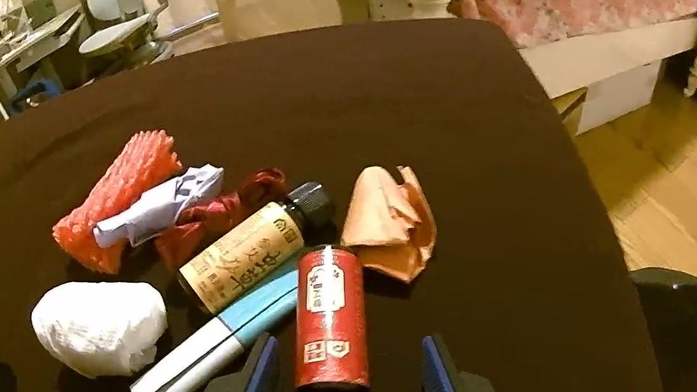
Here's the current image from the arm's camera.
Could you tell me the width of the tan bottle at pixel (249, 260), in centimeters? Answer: 2.3 cm
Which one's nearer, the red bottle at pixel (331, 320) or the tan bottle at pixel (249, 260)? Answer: The red bottle
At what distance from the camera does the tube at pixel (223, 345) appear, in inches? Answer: 5.2 in
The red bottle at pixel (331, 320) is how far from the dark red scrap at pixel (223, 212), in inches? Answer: 3.1 in
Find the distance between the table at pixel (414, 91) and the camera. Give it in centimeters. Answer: 24.1 cm
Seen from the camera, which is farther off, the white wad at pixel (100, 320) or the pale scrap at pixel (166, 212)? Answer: The pale scrap
